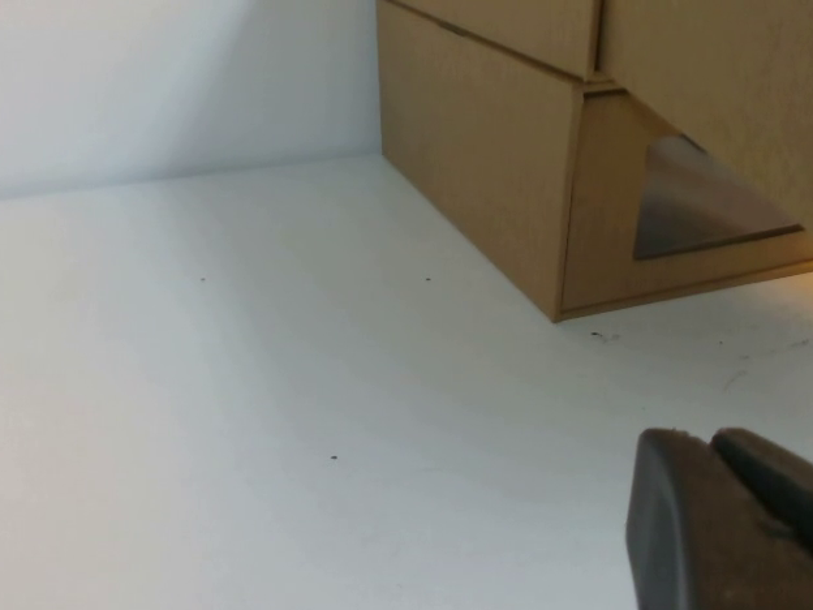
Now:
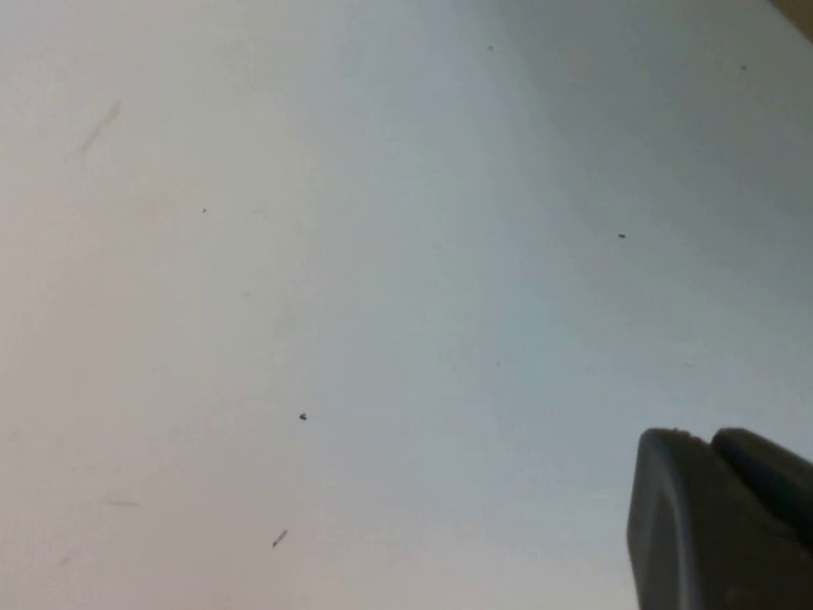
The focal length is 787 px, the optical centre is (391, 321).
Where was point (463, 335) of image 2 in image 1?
[160, 595]
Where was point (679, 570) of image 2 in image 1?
on the gripper
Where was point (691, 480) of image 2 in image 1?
on the gripper
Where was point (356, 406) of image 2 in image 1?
out of view
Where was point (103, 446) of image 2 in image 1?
out of view
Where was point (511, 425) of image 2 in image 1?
out of view
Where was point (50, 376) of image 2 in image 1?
out of view
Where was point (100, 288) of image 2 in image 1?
out of view
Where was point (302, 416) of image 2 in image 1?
out of view
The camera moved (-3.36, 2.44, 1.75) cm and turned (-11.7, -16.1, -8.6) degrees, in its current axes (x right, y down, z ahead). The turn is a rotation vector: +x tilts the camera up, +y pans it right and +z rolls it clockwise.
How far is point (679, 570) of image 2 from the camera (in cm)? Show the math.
In image 1: it moves with the camera, so can't triangulate
Depth ≈ 7.9 cm
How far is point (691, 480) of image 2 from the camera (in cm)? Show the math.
In image 1: it moves with the camera, so can't triangulate
Depth ≈ 9.6 cm
